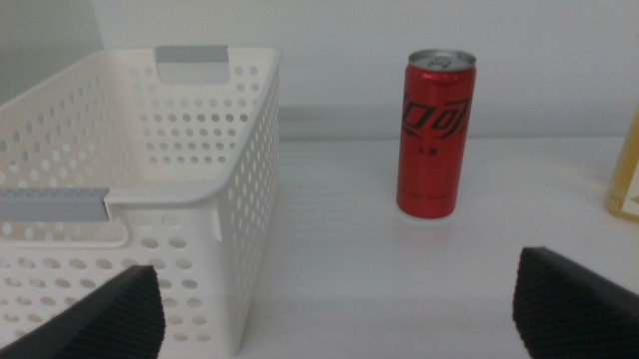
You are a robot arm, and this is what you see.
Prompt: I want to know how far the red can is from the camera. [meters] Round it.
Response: 0.35

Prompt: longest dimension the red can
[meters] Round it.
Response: 0.15

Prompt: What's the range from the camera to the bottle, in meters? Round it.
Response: 0.41

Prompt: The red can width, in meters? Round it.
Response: 0.05

